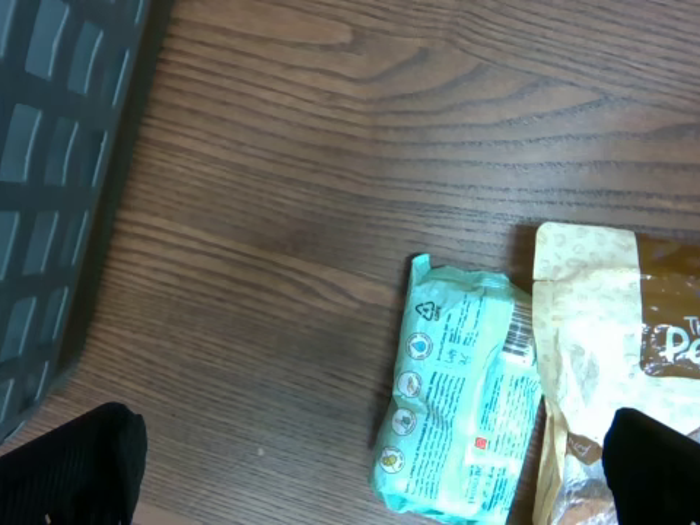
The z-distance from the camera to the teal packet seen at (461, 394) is 0.224 meters.
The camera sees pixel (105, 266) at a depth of 0.265 meters.
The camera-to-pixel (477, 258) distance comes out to 0.244 meters.
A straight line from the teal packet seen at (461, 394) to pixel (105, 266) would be 0.202 meters long.
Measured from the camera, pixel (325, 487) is 0.263 meters away.
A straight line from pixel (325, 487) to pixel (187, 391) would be 0.094 meters long.
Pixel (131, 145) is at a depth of 0.252 meters.
